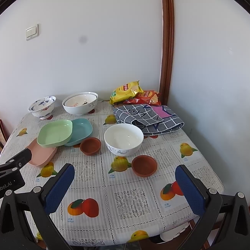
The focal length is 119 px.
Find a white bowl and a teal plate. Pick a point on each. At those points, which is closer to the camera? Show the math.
White bowl: at (123, 139), depth ≈ 41.0 cm
Teal plate: at (81, 131), depth ≈ 46.8 cm
Comparison: 41.0 < 46.8
Closer: white bowl
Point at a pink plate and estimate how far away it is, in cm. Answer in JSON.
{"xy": [41, 156], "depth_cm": 34.8}
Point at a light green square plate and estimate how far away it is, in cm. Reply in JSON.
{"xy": [55, 133], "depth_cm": 40.5}
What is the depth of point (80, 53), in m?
0.52
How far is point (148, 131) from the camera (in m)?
0.45
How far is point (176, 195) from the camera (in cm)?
26.7
